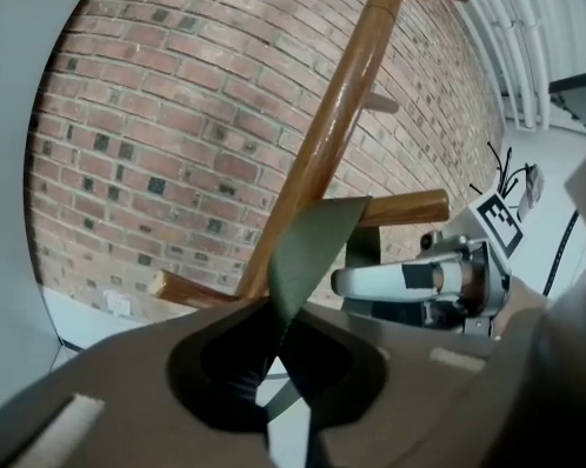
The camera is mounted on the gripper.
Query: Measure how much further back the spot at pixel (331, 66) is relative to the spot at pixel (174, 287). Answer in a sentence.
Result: That's about 27.2 cm.
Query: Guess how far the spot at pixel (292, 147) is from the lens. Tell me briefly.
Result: Depth: 43.3 cm.
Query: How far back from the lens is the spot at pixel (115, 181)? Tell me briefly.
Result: Depth: 30.2 cm.
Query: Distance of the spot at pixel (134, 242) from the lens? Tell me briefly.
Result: Somewhere near 38.7 cm.
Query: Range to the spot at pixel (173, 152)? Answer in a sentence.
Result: Its depth is about 33.2 cm.
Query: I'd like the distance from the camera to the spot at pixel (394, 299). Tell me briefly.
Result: Close to 11.9 cm.
